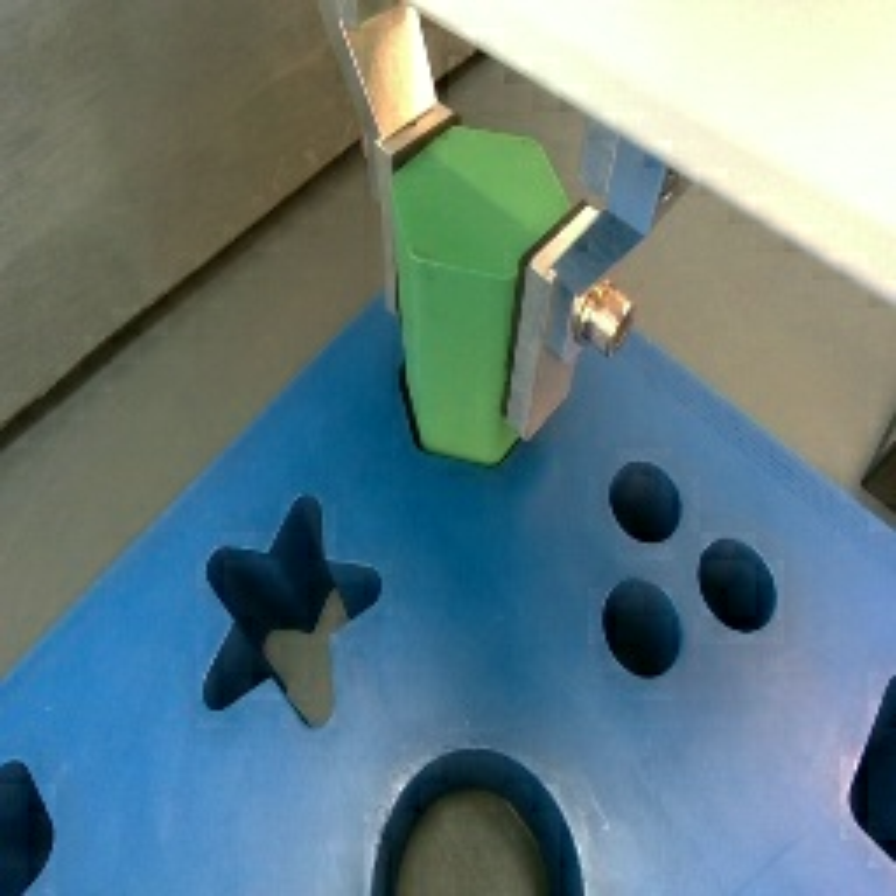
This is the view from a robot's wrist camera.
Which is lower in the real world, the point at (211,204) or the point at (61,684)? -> The point at (211,204)
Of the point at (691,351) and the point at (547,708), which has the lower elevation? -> The point at (691,351)
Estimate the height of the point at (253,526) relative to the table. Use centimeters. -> 5.1 centimetres
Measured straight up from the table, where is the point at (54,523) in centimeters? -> 0.0 centimetres
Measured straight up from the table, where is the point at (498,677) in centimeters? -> 5.2 centimetres
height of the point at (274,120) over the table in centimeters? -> 2.5 centimetres
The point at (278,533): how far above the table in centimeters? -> 5.0 centimetres
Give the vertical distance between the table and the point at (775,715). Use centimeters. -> 5.2 centimetres
